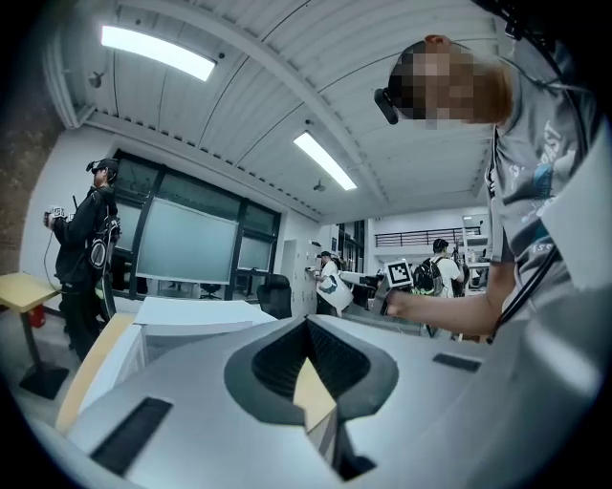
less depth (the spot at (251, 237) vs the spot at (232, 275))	the spot at (232, 275)
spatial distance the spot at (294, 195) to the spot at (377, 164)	1.95 m
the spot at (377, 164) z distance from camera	2.02 m
